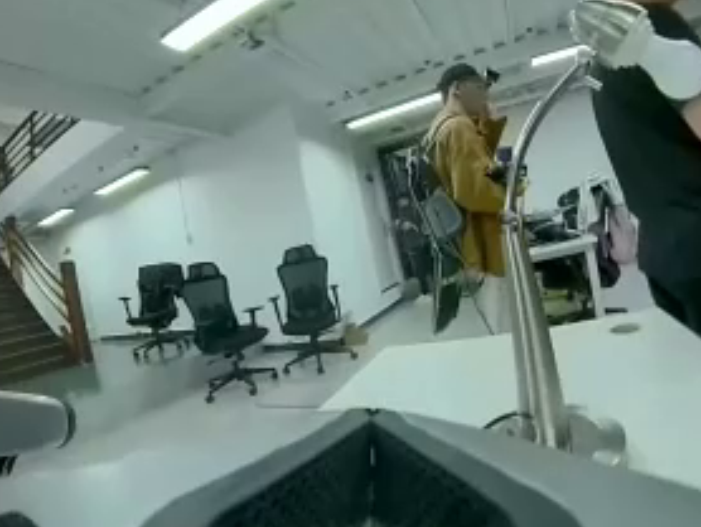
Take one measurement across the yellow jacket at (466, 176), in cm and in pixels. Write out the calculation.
Actual size ≈ 60.4 cm
Edges: (465, 263), (467, 116)
Size in the image = √((467 − 465)² + (263 − 116)²) = 147 px
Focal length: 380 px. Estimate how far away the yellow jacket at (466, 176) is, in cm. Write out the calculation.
Depth = focal length × actual size ÷ size in the image = 380 × 60.4 ÷ 147 = 156.1 cm
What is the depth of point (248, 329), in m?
3.363
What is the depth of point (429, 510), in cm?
7.4
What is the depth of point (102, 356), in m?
4.438
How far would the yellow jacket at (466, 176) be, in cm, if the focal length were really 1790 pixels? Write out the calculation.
Depth = focal length × actual size ÷ size in the image = 1790 × 60.4 ÷ 147 = 735.5 cm
